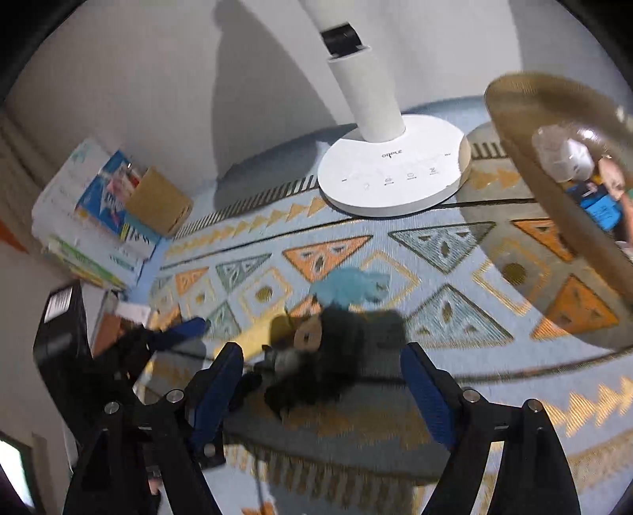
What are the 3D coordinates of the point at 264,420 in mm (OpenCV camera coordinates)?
(-40, 103, 155)

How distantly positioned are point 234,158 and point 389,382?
395 millimetres

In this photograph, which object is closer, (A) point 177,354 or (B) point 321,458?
(B) point 321,458

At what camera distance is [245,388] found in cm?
17.6

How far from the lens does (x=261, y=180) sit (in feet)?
1.071

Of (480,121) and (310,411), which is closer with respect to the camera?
(310,411)

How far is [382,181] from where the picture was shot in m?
0.191

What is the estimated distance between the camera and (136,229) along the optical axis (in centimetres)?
39.1

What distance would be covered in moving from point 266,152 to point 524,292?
376 millimetres

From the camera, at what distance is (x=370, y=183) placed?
196mm

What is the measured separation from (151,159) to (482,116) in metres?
0.559

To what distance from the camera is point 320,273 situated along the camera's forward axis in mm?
196

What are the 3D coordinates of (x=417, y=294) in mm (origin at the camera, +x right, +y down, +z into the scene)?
(65, 9, 151)

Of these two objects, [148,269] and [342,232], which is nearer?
[342,232]

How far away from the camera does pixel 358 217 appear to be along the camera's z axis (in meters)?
0.206

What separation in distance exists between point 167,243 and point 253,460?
41.2 cm

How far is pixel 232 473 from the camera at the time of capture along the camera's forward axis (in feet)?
0.461

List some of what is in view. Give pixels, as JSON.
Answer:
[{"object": "gold wire bowl", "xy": [554, 166]}, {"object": "dark-haired figurine", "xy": [336, 349]}]
